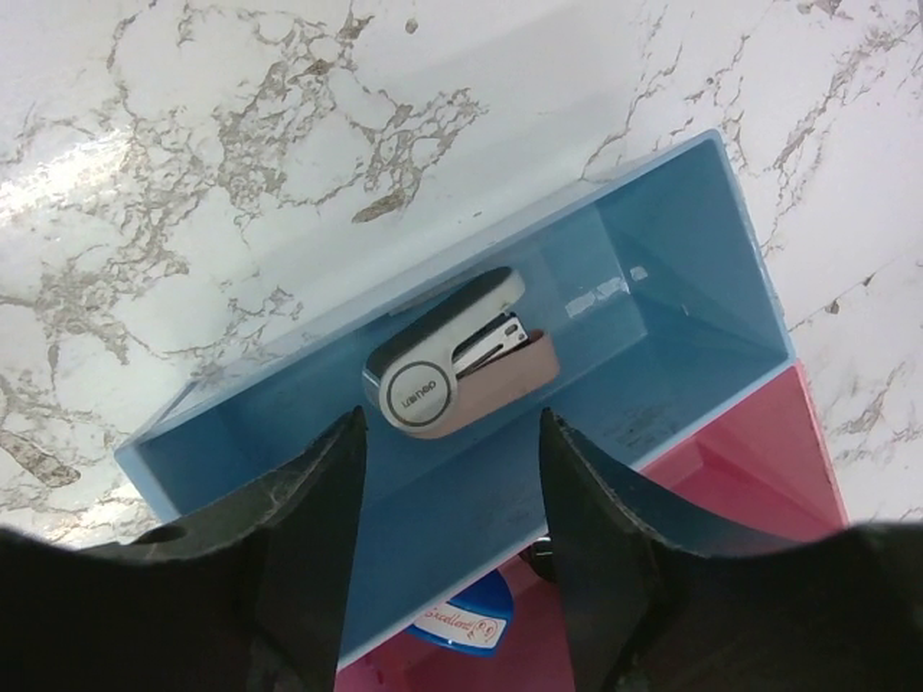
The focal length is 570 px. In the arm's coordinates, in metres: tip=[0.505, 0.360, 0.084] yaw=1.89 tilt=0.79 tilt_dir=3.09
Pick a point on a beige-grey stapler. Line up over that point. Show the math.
Beige-grey stapler: at (455, 369)
Spot straight below the gripper: (419, 400)
Gap right in the image ~ 0.013 m
Gap up in the image ~ 0.008 m
Image right, in the arm's axes = (cos(yaw), sin(yaw)) = (cos(1.89), sin(1.89)) = (-0.314, 0.949)
Image up, in the arm's axes = (-sin(yaw), cos(yaw)) = (-0.949, -0.314)
Move = gap right * image right + gap up * image up = 0.013 * (-0.314, 0.949) + 0.008 * (-0.949, -0.314) = (-0.012, 0.010) m
New position = tip + move = (0.505, 0.360) + (-0.012, 0.010) = (0.493, 0.370) m
Length of the move = sqrt((-0.012)**2 + 0.010**2) = 0.016 m
Lined up already (within 0.02 m)? 0.016 < 0.02, so yes
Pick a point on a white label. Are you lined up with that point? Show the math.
White label: at (469, 624)
Spot straight below the gripper: (419, 400)
Gap right in the image ~ 0.009 m
Gap up in the image ~ -0.066 m
Image right, in the arm's axes = (cos(yaw), sin(yaw)) = (cos(1.89), sin(1.89)) = (-0.314, 0.949)
Image up, in the arm's axes = (-sin(yaw), cos(yaw)) = (-0.949, -0.314)
Move = gap right * image right + gap up * image up = 0.009 * (-0.314, 0.949) + (-0.066) * (-0.949, -0.314) = (0.060, 0.029) m
New position = tip + move = (0.505, 0.360) + (0.060, 0.029) = (0.565, 0.389) m
Length of the move = sqrt(0.060**2 + 0.029**2) = 0.067 m
Lined up (within 0.02 m)? 0.067 >= 0.02, so no
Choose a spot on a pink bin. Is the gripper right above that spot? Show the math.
Pink bin: at (765, 462)
Spot straight below the gripper: (419, 400)
Gap right in the image ~ 0.131 m
Gap up in the image ~ -0.033 m
Image right, in the arm's axes = (cos(yaw), sin(yaw)) = (cos(1.89), sin(1.89)) = (-0.314, 0.949)
Image up, in the arm's axes = (-sin(yaw), cos(yaw)) = (-0.949, -0.314)
Move = gap right * image right + gap up * image up = 0.131 * (-0.314, 0.949) + (-0.033) * (-0.949, -0.314) = (-0.010, 0.135) m
New position = tip + move = (0.505, 0.360) + (-0.010, 0.135) = (0.495, 0.495) m
Length of the move = sqrt((-0.010)**2 + 0.135**2) = 0.135 m
Lined up (within 0.02 m)? 0.135 >= 0.02, so no
